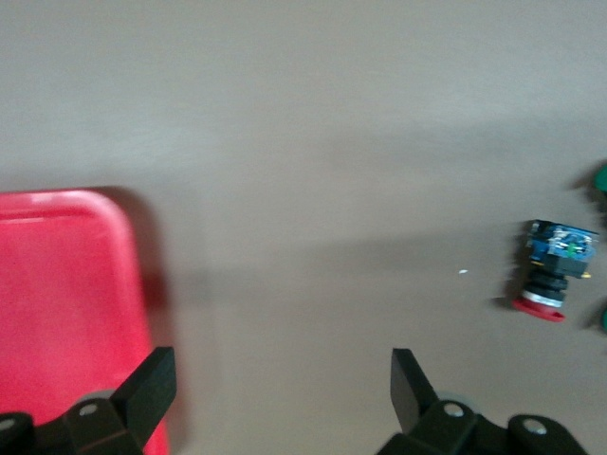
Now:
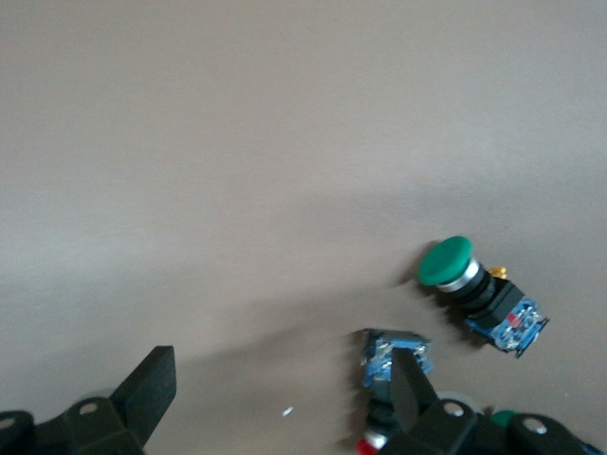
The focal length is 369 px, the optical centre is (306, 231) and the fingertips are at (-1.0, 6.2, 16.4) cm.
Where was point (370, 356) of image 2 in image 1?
[542, 238]
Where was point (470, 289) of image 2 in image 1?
out of view
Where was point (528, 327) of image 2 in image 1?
out of view
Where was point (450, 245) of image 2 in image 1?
out of view
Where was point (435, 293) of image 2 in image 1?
[601, 201]
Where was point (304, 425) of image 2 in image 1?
[472, 282]
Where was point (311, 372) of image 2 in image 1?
[487, 246]
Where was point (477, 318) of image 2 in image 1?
out of view
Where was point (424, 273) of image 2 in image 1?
[600, 181]
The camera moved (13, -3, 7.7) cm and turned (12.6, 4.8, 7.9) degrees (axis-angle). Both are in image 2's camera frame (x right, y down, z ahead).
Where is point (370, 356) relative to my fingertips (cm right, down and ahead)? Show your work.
In image 1: (542, 238)
Lens distortion: small
Without the rotation = (542, 238) rotated by (-12.6, -4.8, -7.9) degrees = (509, 288)
Parallax in x = 509 − 370 = 139 px
Pixels from centre = 509 − 306 = 203 px
Depth = (focal length × move right − pixels from centre × move ahead) ÷ parallax = (369 × 13 − 203 × 7.7) ÷ 139 = (4797 − 1563.1) ÷ 139 = 3233.9 ÷ 139 = 23.3 cm
Right of the camera = (x − centre x) × depth ÷ focal length = (370 − 306) × 23.3 ÷ 369 = 4.0 cm
Down from the camera = (y − centre y) × depth ÷ focal length = (356 − 231) × 23.3 ÷ 369 = 7.9 cm
Offset = (right, down, depth) − fingertips = (4.0, 7.9, 23.3) − (-1.0, 6.2, 16.4) = (5.0, 1.7, 6.9) cm
Would closing now pinch that exact spot? no
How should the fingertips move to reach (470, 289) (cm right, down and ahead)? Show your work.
In image 1: out of view, so can't triangulate
Depth by eye ≈ 22.0 cm
Right of the camera = (x − centre x) × depth ÷ focal length = (470 − 306) × 22.0 ÷ 369 = 9.8 cm
Down from the camera = (y − centre y) × depth ÷ focal length = (289 − 231) × 22.0 ÷ 369 = 3.5 cm
Offset = (right, down, depth) − fingertips = (9.8, 3.5, 22.0) − (-1.0, 6.2, 16.4) = (10.8, -2.7, 5.6) cm
Would closing now pinch that exact spot? no
